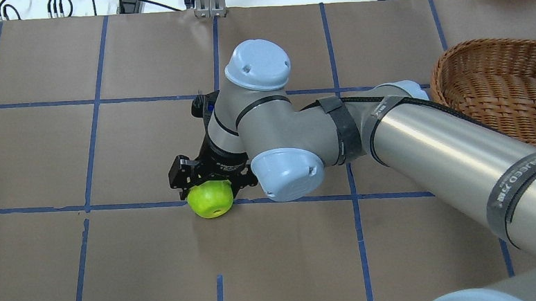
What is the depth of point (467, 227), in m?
0.837
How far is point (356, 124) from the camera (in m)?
0.559
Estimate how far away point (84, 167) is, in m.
0.934
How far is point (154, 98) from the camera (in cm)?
98.8
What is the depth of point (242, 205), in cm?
87.5
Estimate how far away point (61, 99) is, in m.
0.998
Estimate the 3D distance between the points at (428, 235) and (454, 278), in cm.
8.2
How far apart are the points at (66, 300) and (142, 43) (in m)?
0.570
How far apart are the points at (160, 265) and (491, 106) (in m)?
0.687
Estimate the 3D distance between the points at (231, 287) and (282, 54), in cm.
39.3
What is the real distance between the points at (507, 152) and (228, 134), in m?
0.353
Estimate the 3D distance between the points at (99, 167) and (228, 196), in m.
0.276
